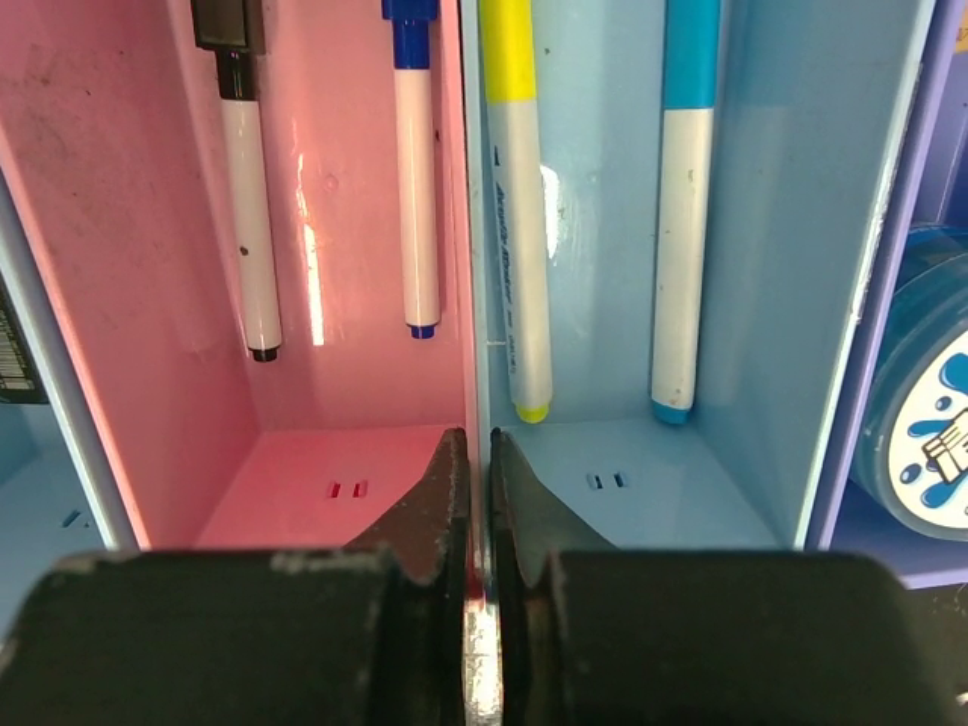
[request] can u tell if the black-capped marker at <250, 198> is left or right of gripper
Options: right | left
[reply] left
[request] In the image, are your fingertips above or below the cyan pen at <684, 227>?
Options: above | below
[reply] below
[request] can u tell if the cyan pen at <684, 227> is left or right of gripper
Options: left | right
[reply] right
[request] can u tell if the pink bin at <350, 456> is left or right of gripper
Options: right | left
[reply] left
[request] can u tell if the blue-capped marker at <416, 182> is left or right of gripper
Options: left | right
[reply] left
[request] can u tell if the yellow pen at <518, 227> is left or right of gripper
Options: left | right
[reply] right
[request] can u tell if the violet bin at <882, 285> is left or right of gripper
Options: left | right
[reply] right
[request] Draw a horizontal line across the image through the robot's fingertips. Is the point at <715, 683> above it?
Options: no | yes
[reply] no
